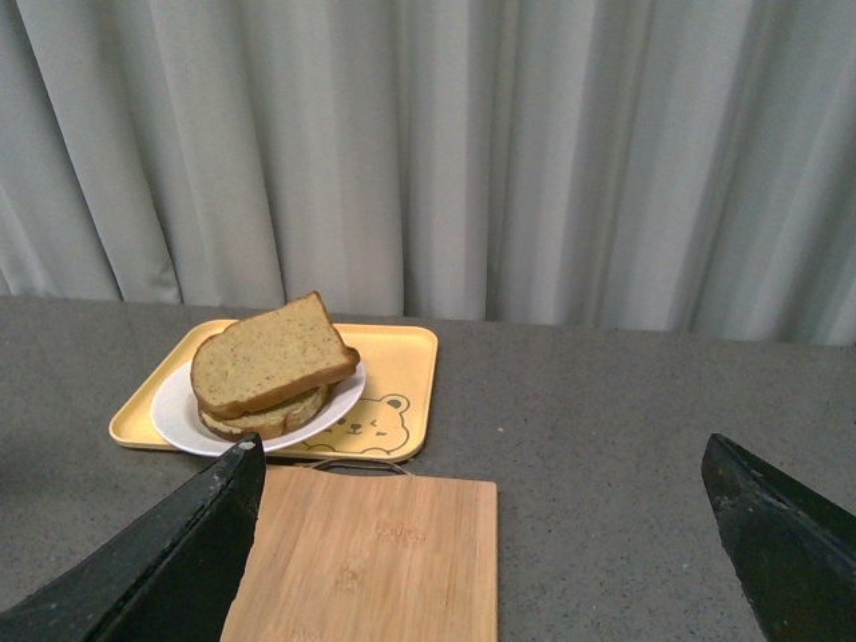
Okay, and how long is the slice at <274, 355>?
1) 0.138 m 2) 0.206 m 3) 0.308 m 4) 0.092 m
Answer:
1) 0.138 m
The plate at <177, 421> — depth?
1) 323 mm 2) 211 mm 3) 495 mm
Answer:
3) 495 mm
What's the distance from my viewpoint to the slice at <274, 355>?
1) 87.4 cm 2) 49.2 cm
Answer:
2) 49.2 cm
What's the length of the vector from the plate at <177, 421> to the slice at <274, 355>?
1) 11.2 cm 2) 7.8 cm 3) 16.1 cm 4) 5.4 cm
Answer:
1) 11.2 cm
